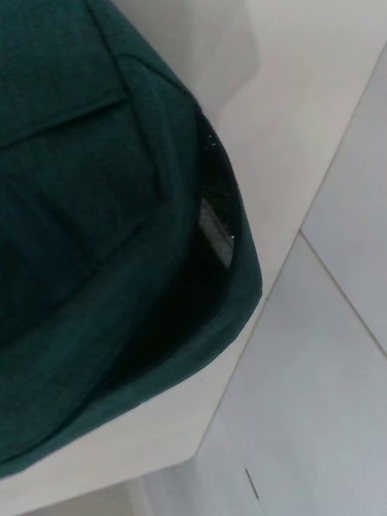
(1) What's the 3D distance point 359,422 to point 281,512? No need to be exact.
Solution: The real-world distance between point 359,422 and point 281,512 is approximately 245mm.
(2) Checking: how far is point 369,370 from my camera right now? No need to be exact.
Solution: In this image, the depth of point 369,370 is roughly 427mm.
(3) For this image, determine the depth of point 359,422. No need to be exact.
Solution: The z-distance from the camera to point 359,422 is 450mm.
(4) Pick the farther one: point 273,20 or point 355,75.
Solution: Between point 273,20 and point 355,75, the one lying at greater depth is point 355,75.
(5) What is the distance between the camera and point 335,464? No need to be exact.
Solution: Seen from the camera, point 335,464 lies at a depth of 494mm.
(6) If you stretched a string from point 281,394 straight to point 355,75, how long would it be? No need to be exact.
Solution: Point 355,75 lies at a distance from point 281,394 of about 366mm.
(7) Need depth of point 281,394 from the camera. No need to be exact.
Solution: The depth of point 281,394 is 583mm.
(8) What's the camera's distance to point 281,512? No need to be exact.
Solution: The camera depth at point 281,512 is 621mm.
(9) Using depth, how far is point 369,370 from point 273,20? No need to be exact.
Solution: Measured in 3D, the distance from point 369,370 to point 273,20 is 291mm.
